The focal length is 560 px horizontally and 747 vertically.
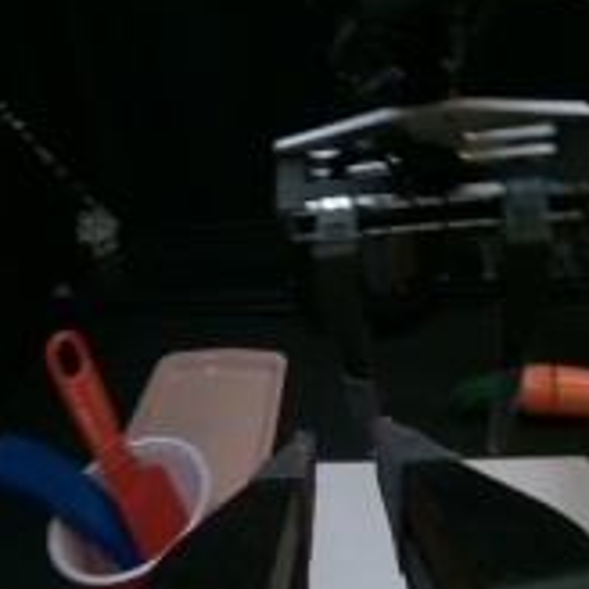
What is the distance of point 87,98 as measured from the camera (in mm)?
850

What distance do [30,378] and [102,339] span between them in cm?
8.4

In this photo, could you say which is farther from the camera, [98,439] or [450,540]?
[98,439]

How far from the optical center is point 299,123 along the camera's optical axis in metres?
0.830

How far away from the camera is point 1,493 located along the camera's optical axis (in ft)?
1.716

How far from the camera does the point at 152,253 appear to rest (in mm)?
832

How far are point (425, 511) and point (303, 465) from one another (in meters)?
0.030

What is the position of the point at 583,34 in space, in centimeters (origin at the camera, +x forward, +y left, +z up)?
(73.8, -38.3, 25.8)

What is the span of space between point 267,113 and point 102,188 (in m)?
0.274

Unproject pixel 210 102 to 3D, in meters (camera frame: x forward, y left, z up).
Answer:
(0.837, 0.120, 0.205)

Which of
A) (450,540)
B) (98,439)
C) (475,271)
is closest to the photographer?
(450,540)

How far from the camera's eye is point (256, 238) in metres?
0.826

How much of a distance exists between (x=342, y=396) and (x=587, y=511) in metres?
0.234

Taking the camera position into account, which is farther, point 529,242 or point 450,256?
point 450,256

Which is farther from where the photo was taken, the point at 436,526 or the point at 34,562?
the point at 34,562

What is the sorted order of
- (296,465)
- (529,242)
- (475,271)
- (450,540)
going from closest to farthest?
1. (450,540)
2. (296,465)
3. (529,242)
4. (475,271)

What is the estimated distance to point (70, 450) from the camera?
21.80 inches

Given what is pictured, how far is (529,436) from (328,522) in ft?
0.622

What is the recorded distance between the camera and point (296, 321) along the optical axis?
660 millimetres

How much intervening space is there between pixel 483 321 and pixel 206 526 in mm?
563

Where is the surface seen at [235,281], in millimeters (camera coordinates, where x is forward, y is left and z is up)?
(744, 76, 11)

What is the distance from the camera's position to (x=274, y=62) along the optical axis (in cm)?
80.5

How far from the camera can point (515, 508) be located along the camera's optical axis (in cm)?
8.8
